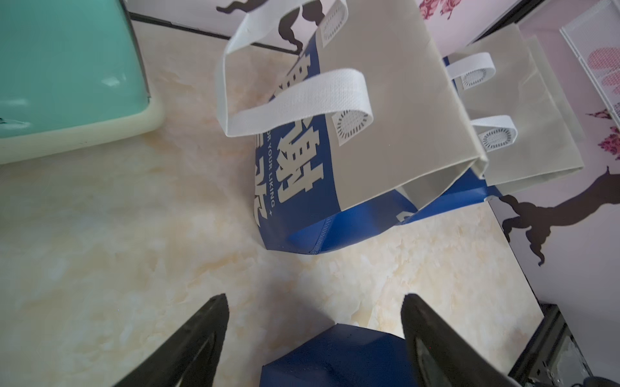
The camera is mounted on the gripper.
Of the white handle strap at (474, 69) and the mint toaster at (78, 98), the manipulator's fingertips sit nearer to the mint toaster.
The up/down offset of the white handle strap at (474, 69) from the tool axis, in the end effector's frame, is 3.5 inches up.
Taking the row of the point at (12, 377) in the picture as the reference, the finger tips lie above it.
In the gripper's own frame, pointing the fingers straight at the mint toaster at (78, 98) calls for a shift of 8.2 inches left and 2.6 inches up.
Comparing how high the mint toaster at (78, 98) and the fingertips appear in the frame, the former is higher.
